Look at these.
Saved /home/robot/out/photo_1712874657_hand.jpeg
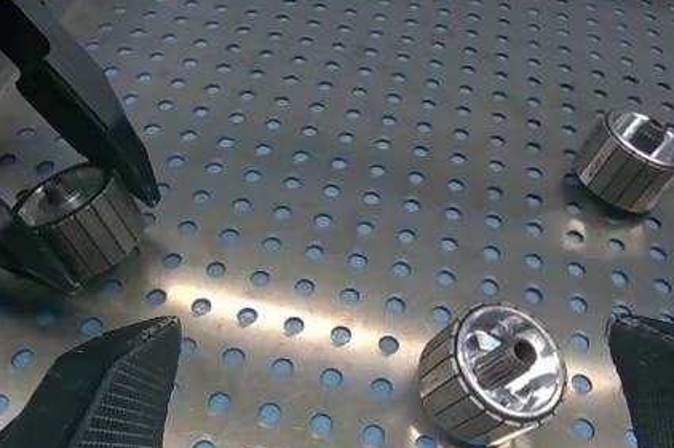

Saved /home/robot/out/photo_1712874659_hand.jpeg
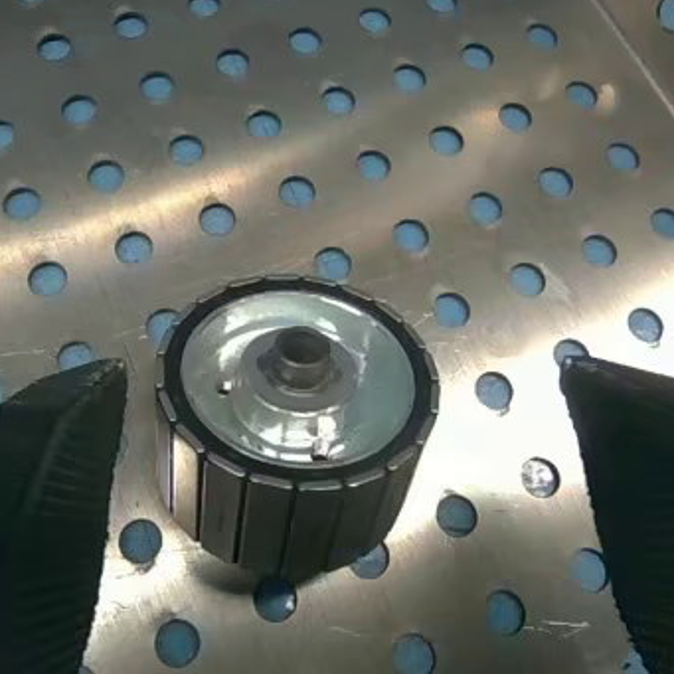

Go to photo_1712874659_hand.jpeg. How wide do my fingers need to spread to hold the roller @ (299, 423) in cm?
about 3.9 cm
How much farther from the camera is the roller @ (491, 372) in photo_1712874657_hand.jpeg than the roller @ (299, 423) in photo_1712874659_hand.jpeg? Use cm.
6.1 cm
